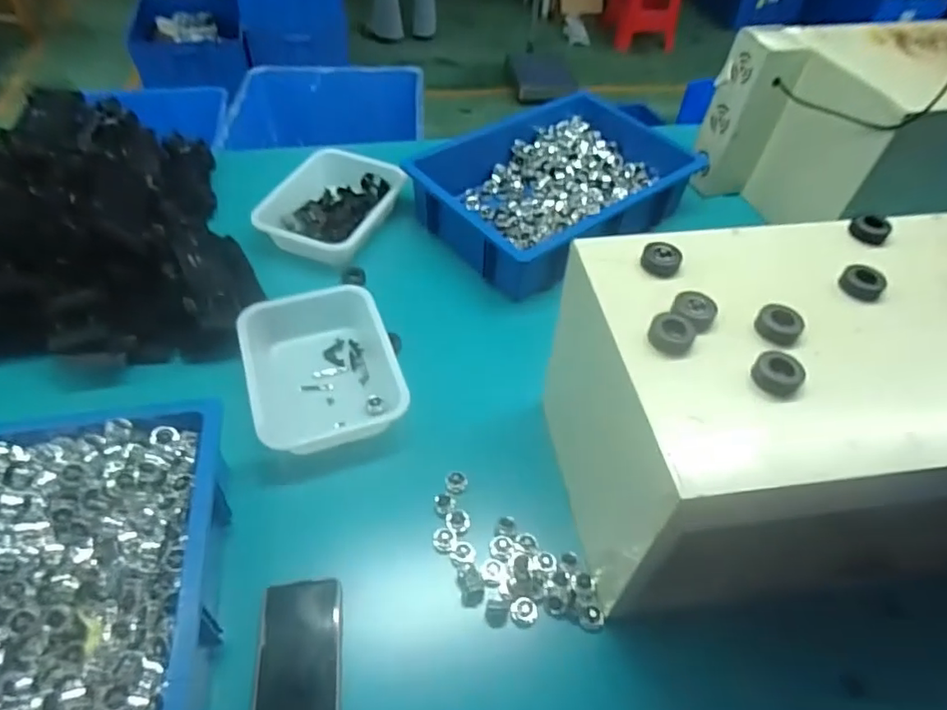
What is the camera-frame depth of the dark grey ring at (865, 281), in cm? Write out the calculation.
Edges: (842, 271), (881, 294)
Real size across the line of sight ≈ 4.3 cm
Size in pixels = √((881 − 842)² + (294 − 271)²) = 45 px
Focal length ≈ 580 px
Depth = focal length × real size / size in pixels = 580 × 4.3 / 45 = 55.4 cm
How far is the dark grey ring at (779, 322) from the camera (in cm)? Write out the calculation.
Edges: (757, 314), (801, 335)
Real size across the line of sight ≈ 4.2 cm
Size in pixels = √((801 − 757)² + (335 − 314)²) = 49 px
Depth = focal length × real size / size in pixels = 580 × 4.2 / 49 = 49.7 cm
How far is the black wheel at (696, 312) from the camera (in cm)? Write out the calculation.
Edges: (677, 295), (712, 325)
Real size across the line of sight ≈ 4.1 cm
Size in pixels = √((712 − 677)² + (325 − 295)²) = 46 px
Depth = focal length × real size / size in pixels = 580 × 4.1 / 46 = 51.7 cm
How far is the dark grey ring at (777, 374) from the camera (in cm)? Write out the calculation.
Edges: (756, 359), (800, 388)
Real size across the line of sight ≈ 4.3 cm
Size in pixels = √((800 − 756)² + (388 − 359)²) = 53 px
Depth = focal length × real size / size in pixels = 580 × 4.3 / 53 = 47.1 cm
